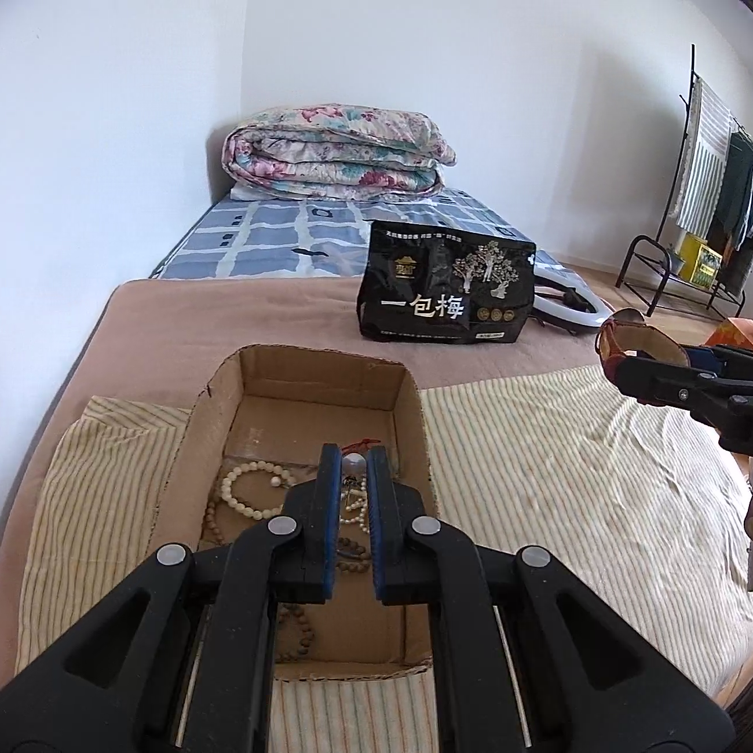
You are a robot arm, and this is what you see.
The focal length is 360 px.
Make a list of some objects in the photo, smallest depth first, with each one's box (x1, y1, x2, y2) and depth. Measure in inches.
1. cardboard box: [150, 345, 436, 679], 13.5 in
2. black snack bag: [357, 221, 536, 343], 16.7 in
3. floral folded quilt: [222, 104, 456, 202], 37.5 in

